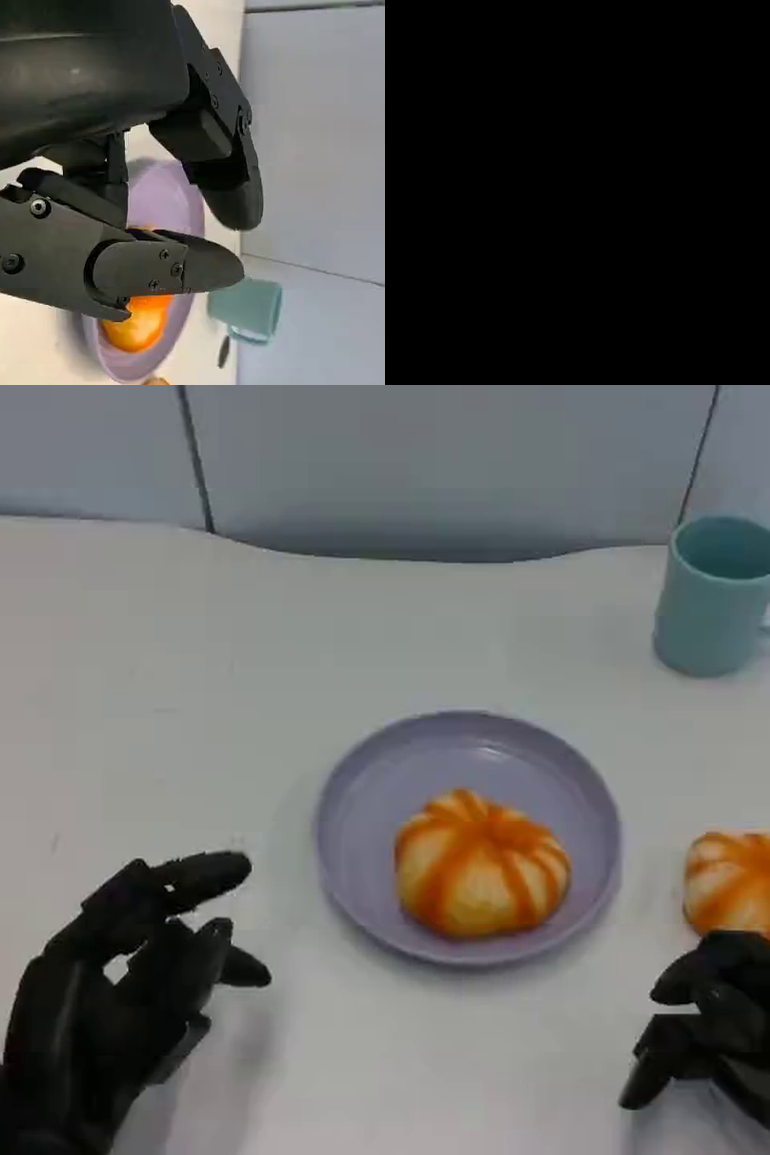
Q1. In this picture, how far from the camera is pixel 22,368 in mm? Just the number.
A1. 242

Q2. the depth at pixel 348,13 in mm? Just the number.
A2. 483

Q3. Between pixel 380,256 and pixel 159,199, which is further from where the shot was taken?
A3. pixel 380,256

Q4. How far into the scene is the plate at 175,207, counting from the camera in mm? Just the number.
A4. 395

